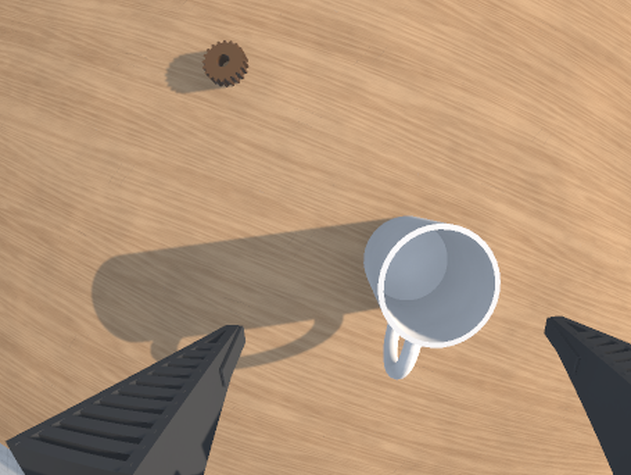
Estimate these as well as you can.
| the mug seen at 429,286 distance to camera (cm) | 32.0 |
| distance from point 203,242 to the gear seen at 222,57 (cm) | 14.1 |
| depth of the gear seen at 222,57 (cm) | 30.4 |
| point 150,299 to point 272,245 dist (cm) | 11.1 |
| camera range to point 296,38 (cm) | 31.2 |
